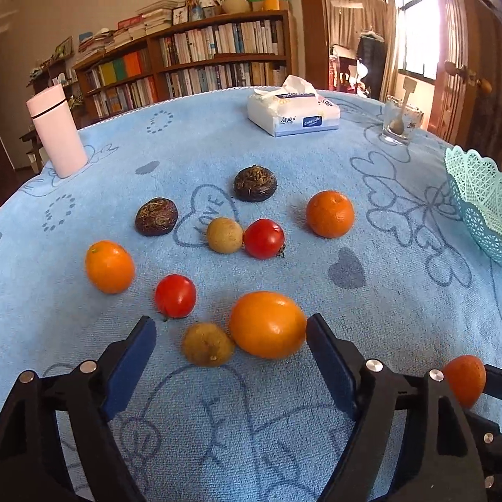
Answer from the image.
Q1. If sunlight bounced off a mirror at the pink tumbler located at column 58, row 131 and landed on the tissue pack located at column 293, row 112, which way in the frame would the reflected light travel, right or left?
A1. right

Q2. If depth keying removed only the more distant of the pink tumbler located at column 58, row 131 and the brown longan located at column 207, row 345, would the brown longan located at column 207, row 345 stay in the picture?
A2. yes

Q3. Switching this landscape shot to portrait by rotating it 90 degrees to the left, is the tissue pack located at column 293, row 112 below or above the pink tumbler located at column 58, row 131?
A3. above

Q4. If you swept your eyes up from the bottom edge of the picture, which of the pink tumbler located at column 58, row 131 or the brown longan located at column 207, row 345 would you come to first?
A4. the brown longan

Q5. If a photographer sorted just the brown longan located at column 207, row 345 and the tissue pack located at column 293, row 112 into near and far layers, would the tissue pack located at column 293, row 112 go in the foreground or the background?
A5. the background

